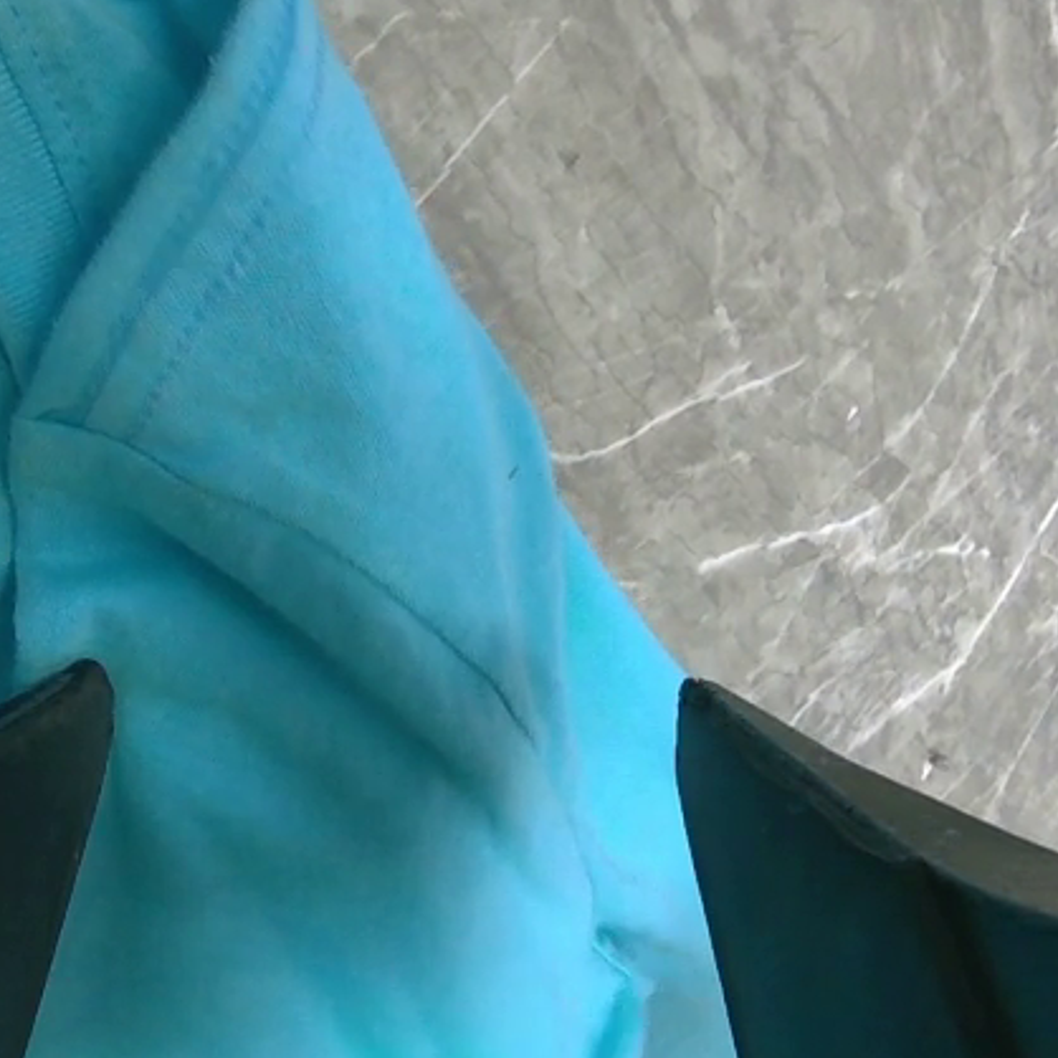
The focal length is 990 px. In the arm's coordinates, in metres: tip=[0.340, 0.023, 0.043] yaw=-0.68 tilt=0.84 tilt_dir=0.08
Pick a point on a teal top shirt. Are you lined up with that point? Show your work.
Teal top shirt: pixel (56, 342)
Spot straight below the gripper: (340, 668)
Offset right in the picture ≈ -0.036 m
Offset up in the picture ≈ 0.053 m
Picture right, in the arm's axes = (cos(yaw), sin(yaw)) = (cos(-0.68), sin(-0.68)) = (0.778, -0.629)
Picture up, in the arm's axes = (-sin(yaw), cos(yaw)) = (0.629, 0.778)
Move = offset right × picture right + offset up × picture up = -0.036 × (0.778, -0.629) + 0.053 × (0.629, 0.778) = (0.005, 0.064) m
Goal = tip + move = (0.340, 0.023) + (0.005, 0.064) = (0.345, 0.087) m
Distance to move = √(0.005² + 0.064²) = 0.064 m
Lined up (within 0.02 m)? 0.064 ≥ 0.02, so no
